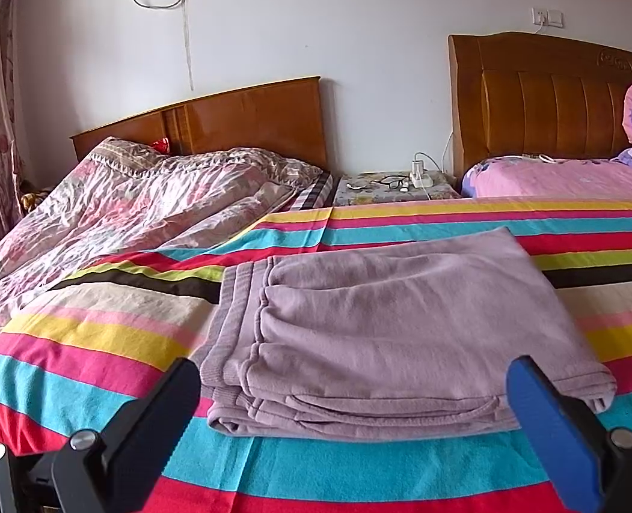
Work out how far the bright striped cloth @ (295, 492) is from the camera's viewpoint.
0.22 metres
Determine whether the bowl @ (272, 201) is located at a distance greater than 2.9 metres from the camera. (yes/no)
bowl not visible
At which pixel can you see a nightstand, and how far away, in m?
(392, 184), 1.57 metres
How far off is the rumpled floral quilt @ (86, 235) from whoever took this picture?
1.31 metres
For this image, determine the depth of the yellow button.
yellow button not visible
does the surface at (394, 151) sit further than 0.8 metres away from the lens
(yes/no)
yes
